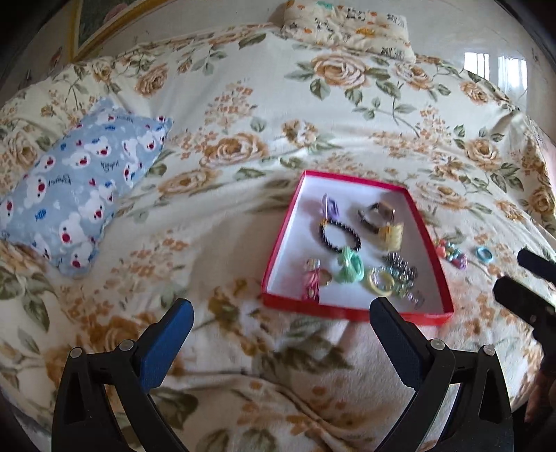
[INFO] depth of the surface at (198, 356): 19.9 cm
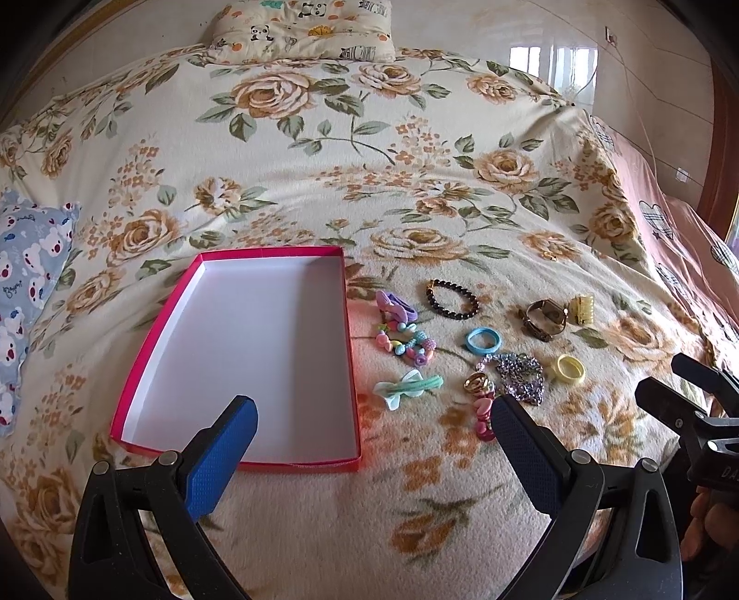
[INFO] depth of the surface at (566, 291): 34.3 cm
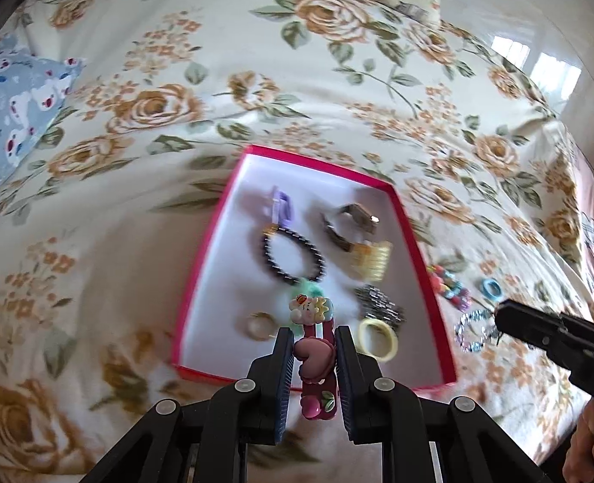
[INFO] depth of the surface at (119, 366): 14.3 cm
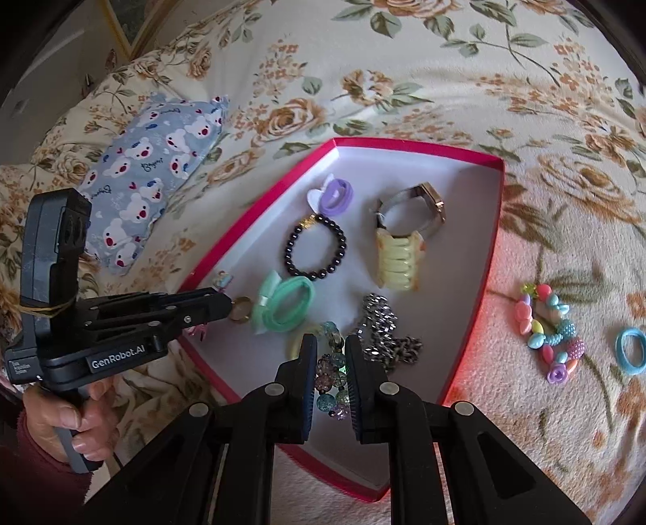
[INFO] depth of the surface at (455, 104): 30.1 cm
